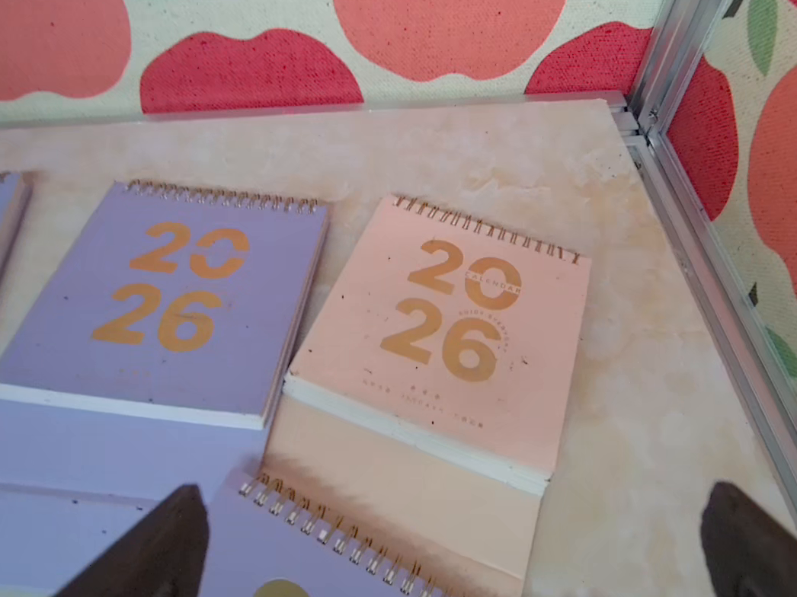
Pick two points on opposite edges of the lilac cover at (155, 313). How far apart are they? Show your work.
Real size ≈ 12.4 cm
Edge pixels: (144, 402), (170, 198)
Size in pixels = √((170 - 144)² + (402 - 198)²) = 206 px
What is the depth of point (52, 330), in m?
0.278
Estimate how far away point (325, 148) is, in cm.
39.3
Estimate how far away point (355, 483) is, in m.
0.260
